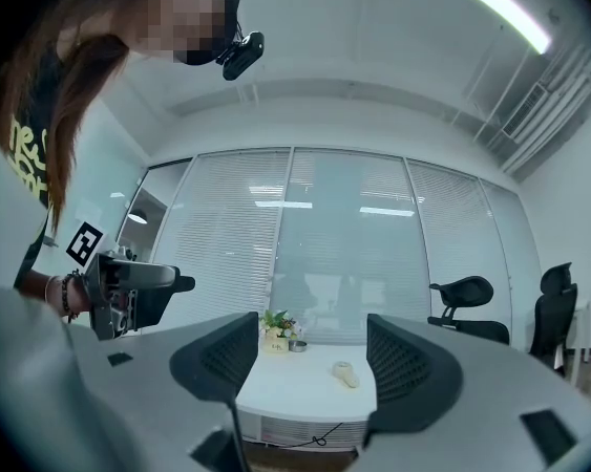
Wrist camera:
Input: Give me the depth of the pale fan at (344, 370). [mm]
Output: 429 millimeters
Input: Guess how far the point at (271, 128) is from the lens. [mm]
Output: 1543 millimeters
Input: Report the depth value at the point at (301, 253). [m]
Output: 1.033 meters
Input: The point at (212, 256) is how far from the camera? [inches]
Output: 42.9 inches
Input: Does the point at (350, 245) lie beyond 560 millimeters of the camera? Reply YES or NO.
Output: YES
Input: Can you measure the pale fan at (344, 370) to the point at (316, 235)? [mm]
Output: 793 millimeters
